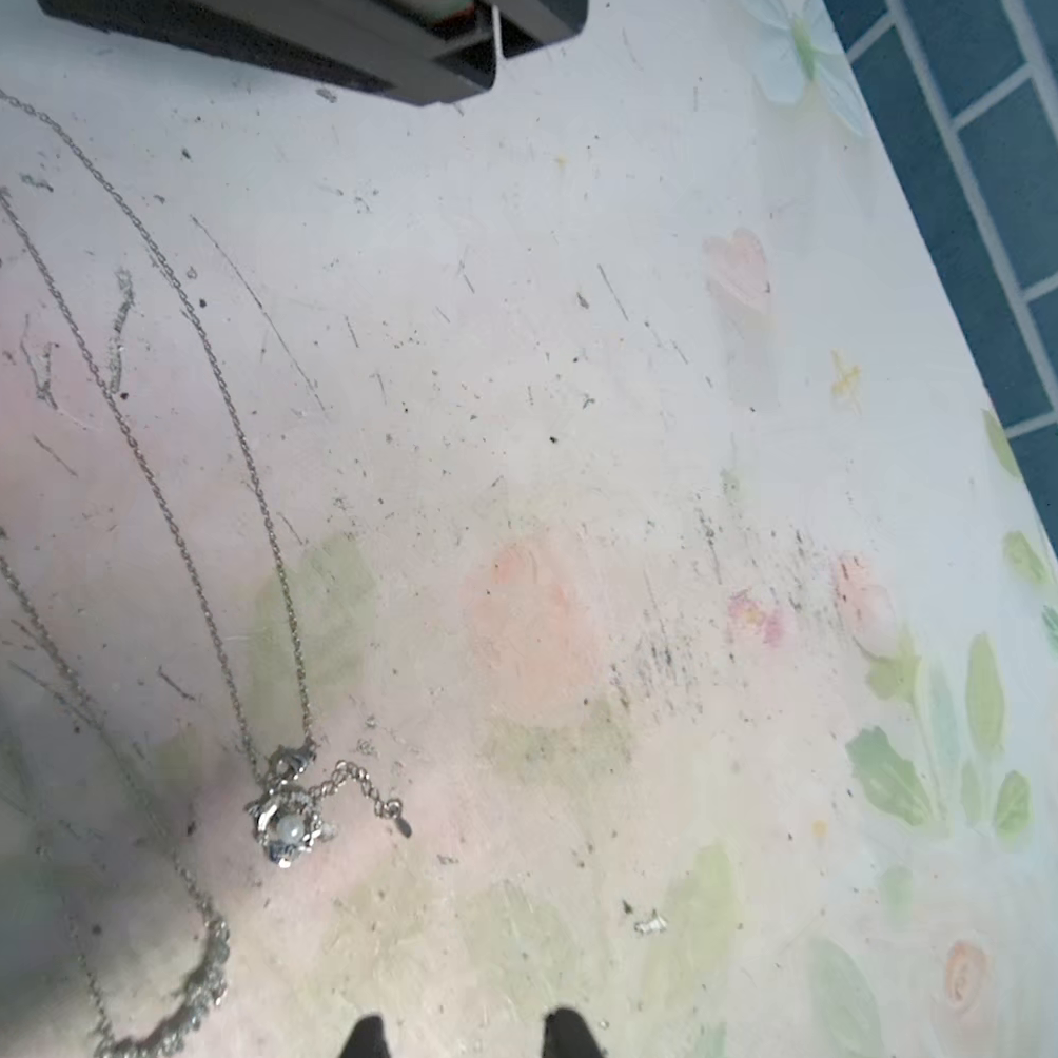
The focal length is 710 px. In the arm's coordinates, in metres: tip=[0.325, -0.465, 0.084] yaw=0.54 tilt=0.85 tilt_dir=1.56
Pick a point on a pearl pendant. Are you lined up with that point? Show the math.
Pearl pendant: at (283, 821)
Spot straight below the gripper: (308, 938)
Gap right in the picture ≈ -0.006 m
Gap up in the picture ≈ 0.022 m
Picture right, in the arm's axes = (cos(yaw), sin(yaw)) = (cos(0.54), sin(0.54)) = (0.858, 0.514)
Picture up, in the arm's axes = (-sin(yaw), cos(yaw)) = (-0.514, 0.858)
Move = gap right · picture right + gap up · picture up = -0.006 · (0.858, 0.514) + 0.022 · (-0.514, 0.858) = (-0.016, 0.016) m
Goal = tip + move = (0.325, -0.465) + (-0.016, 0.016) = (0.309, -0.449) m
Distance to move = √((-0.016)² + 0.016²) = 0.023 m
Lined up (within 0.02 m)? 0.023 ≥ 0.02, so no
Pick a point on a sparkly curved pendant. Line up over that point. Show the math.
Sparkly curved pendant: at (169, 1020)
Spot straight below the gripper: (308, 938)
Gap right in the picture ≈ -0.027 m
Gap up in the picture ≈ -0.012 m
Picture right, in the arm's axes = (cos(yaw), sin(yaw)) = (cos(0.54), sin(0.54)) = (0.858, 0.514)
Picture up, in the arm's axes = (-sin(yaw), cos(yaw)) = (-0.514, 0.858)
Move = gap right · picture right + gap up · picture up = -0.027 · (0.858, 0.514) + (-0.012) · (-0.514, 0.858) = (-0.017, -0.024) m
Goal = tip + move = (0.325, -0.465) + (-0.017, -0.024) = (0.308, -0.489) m
Distance to move = √((-0.017)² + (-0.024)²) = 0.029 m
Lined up before the move (within 0.02 m)? 0.029 ≥ 0.02, so no
